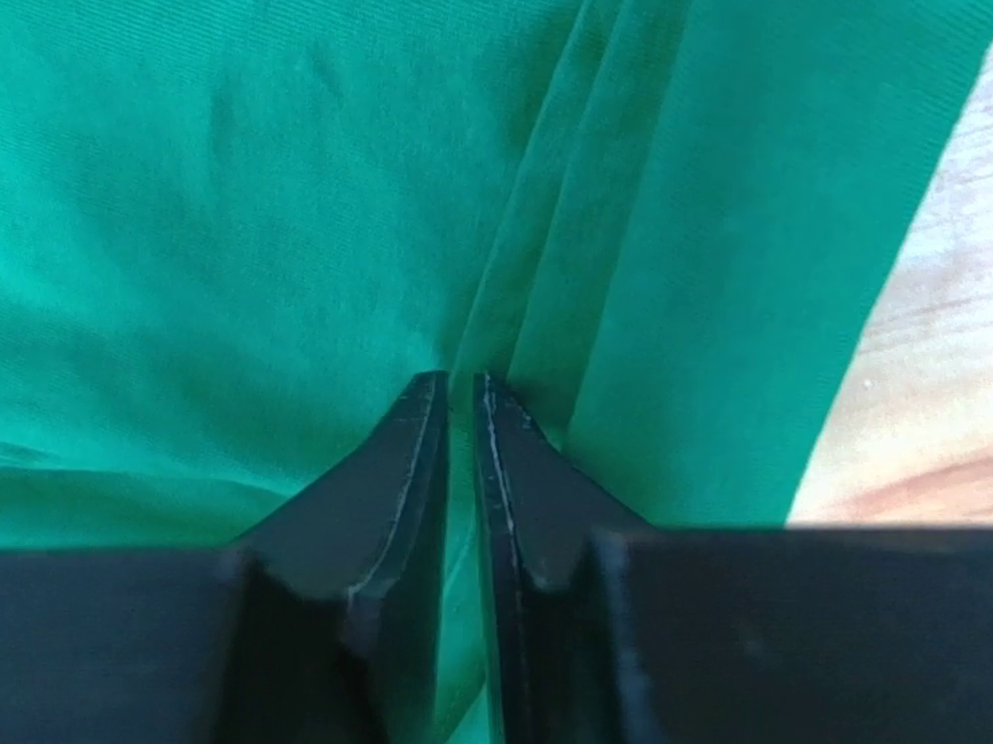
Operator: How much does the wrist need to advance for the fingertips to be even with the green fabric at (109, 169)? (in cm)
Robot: approx. 3.1 cm
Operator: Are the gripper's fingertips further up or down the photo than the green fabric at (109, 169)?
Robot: down
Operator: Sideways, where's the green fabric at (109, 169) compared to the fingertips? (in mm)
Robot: 62 mm to the left
